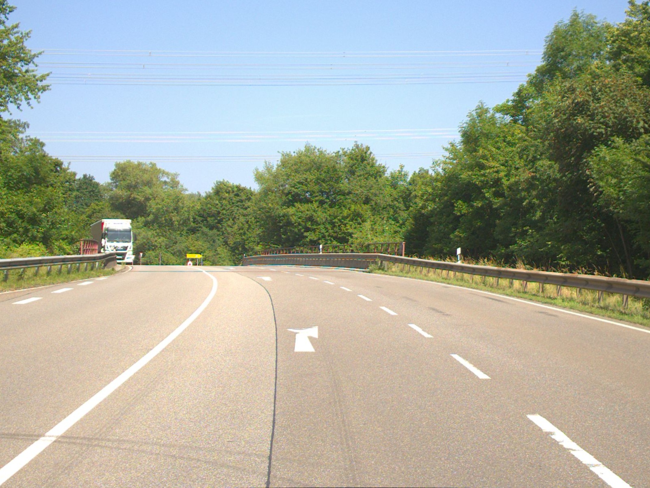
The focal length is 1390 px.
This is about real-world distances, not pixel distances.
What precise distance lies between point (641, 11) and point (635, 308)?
84.7 ft

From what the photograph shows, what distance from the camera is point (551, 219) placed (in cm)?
5520

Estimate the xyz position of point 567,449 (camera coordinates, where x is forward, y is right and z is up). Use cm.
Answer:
(971, 169, -143)

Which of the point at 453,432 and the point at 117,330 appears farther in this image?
the point at 117,330

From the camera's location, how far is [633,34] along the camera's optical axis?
50822 mm

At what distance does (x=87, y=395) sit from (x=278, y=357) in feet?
14.3

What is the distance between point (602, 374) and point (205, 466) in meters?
7.01

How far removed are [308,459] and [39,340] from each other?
10374mm

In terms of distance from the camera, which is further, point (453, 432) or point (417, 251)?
point (417, 251)

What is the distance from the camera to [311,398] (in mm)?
12674

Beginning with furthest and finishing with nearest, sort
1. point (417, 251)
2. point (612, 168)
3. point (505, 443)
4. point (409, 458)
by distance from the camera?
point (417, 251) → point (612, 168) → point (505, 443) → point (409, 458)

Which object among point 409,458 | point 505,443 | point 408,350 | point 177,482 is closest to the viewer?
point 177,482

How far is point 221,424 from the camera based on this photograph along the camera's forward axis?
10904 mm

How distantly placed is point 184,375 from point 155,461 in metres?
5.26

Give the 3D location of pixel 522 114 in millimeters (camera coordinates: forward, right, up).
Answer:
(70372, 9999, 6506)

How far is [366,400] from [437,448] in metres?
2.75

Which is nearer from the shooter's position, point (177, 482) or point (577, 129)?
point (177, 482)

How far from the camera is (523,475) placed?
28.4 ft

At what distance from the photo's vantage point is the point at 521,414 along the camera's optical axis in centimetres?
1173

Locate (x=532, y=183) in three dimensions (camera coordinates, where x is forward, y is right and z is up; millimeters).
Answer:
(51631, 7732, 2232)

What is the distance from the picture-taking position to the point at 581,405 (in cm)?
1218

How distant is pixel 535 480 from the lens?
27.8 feet

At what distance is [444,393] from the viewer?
13.1 metres
